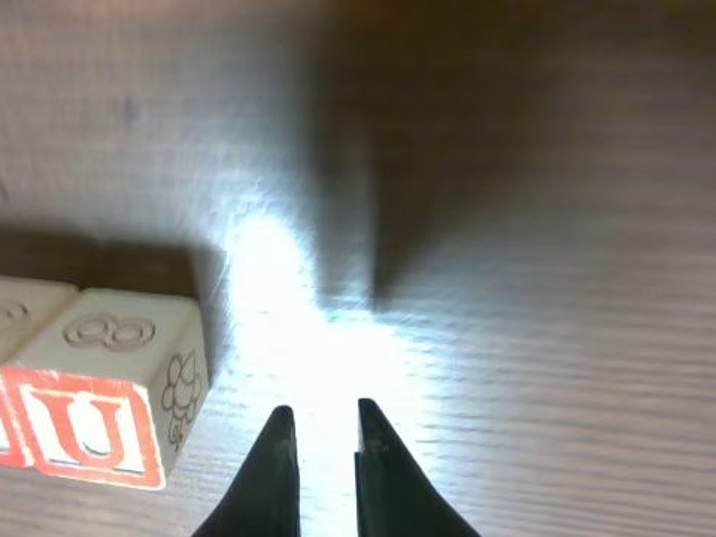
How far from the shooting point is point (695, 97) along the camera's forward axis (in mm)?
86

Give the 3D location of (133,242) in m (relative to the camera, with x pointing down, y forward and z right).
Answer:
(-0.006, 0.105, -0.051)

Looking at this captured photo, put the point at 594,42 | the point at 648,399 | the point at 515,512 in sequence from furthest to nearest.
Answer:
1. the point at 515,512
2. the point at 648,399
3. the point at 594,42

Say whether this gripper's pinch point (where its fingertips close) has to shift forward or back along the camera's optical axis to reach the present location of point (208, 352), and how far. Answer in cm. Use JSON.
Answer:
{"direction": "forward", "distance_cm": 2.3}

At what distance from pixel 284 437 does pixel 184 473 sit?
3.21 inches

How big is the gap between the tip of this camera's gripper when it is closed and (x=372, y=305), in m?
0.032

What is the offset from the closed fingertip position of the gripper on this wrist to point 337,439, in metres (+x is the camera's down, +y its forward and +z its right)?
(0.011, 0.034, 0.004)

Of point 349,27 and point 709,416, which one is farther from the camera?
point 709,416

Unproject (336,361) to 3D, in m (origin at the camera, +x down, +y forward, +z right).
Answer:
(0.022, 0.117, -0.005)

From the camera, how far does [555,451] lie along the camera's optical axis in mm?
125

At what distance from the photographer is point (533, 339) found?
11.0 centimetres

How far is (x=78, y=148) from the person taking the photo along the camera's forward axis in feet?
0.312

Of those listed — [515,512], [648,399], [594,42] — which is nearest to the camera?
[594,42]

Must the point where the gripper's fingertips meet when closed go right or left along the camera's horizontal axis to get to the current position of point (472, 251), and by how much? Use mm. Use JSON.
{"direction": "right", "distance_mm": 32}

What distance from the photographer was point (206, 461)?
0.449 ft

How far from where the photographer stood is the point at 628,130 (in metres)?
0.089

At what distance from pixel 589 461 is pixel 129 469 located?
109 millimetres

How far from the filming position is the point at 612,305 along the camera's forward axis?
10.5cm

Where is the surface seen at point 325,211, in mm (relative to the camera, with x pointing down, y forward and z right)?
(-12, 99, -7)

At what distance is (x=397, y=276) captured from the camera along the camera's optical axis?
0.344 feet

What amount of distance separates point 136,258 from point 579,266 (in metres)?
0.095

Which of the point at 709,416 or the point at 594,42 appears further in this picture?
the point at 709,416

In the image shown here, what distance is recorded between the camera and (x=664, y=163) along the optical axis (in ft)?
0.299

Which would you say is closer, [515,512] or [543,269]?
[543,269]
